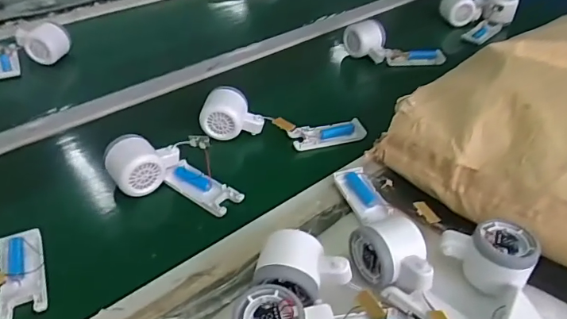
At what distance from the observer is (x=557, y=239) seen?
450 millimetres

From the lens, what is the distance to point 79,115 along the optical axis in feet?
2.18

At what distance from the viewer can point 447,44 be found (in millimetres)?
921

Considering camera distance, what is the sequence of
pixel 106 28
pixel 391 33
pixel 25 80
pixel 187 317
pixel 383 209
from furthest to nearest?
pixel 391 33 → pixel 106 28 → pixel 25 80 → pixel 383 209 → pixel 187 317

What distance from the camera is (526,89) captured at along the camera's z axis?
53.2cm

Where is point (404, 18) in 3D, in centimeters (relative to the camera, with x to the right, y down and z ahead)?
(31.1, -36.2, 118.7)

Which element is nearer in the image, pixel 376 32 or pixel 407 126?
pixel 407 126

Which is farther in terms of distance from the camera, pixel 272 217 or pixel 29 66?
pixel 29 66

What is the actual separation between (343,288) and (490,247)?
143 mm

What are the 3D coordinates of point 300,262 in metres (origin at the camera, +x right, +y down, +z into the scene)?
(0.015, 0.091, 0.407)

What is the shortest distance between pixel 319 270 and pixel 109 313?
0.20m

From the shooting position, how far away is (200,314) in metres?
0.42

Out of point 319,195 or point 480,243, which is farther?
point 319,195

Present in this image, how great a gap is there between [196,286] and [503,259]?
11.34 inches

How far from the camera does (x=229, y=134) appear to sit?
62.4 cm

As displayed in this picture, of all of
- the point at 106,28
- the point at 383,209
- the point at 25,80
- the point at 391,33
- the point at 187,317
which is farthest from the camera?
the point at 391,33

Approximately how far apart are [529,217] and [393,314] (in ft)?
0.57

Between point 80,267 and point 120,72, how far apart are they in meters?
0.38

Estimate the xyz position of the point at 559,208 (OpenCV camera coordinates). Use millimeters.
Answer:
(270, 48, 453)

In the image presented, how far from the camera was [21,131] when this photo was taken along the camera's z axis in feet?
2.08

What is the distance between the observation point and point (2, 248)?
18.55 inches

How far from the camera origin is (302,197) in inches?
21.49

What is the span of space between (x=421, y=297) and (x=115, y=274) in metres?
0.37
